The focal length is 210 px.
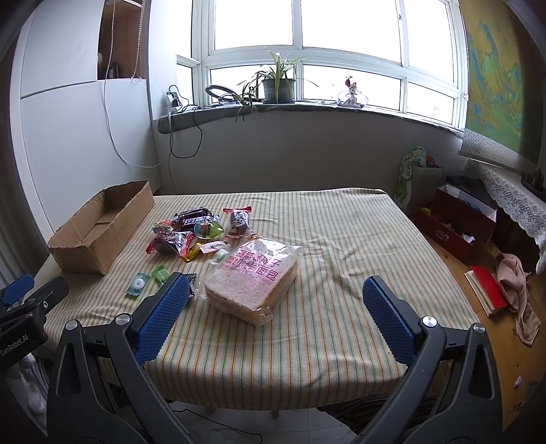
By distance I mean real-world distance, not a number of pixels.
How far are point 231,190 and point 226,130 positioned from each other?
0.262 metres

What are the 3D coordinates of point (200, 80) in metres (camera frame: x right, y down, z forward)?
(-0.548, -1.000, 1.259)

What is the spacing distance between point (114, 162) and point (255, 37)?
4.350 ft

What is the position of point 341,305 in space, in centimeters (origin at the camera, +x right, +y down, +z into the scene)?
(8.2, 10.9, 23.1)

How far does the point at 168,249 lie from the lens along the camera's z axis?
307 mm

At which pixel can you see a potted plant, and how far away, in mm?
[278,87], 713 mm

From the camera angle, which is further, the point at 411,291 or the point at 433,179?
the point at 433,179

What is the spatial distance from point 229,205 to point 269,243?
209 millimetres

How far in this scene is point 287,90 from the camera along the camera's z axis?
0.752 meters

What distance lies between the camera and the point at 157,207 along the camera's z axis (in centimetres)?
44.9

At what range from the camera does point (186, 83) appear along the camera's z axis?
45.89 inches

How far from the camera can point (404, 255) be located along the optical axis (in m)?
0.289

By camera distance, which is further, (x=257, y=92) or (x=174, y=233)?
(x=257, y=92)

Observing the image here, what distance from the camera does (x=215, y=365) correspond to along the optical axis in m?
0.166

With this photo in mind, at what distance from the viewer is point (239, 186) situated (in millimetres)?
902

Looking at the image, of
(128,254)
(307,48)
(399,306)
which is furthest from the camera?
(307,48)

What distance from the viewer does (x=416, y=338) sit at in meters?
0.053

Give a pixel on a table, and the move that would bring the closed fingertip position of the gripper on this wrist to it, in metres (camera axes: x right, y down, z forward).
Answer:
[341, 239], offset (0.113, 0.004, 0.213)

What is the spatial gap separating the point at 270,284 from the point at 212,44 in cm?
168.2
